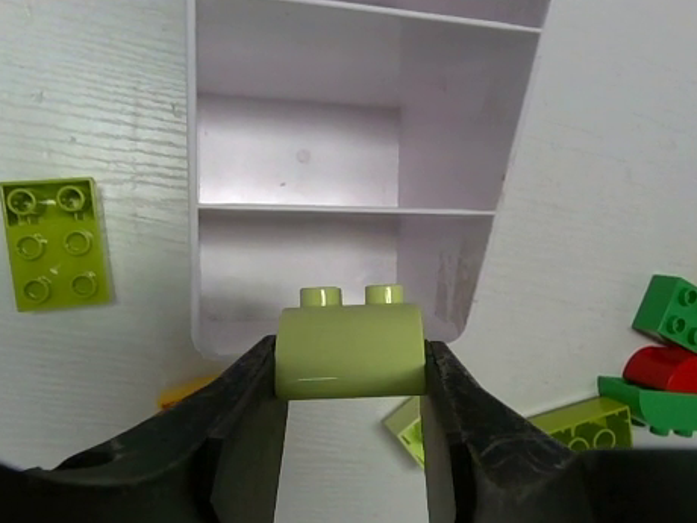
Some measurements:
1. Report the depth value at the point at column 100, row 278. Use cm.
Approximately 22.9 cm.
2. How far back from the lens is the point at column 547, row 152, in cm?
That's 29.6 cm.
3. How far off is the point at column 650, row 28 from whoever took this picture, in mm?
The depth is 308 mm.
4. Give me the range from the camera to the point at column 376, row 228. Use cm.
It's 27.3 cm away.
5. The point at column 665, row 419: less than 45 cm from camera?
Yep
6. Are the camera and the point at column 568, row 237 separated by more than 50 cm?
Nope
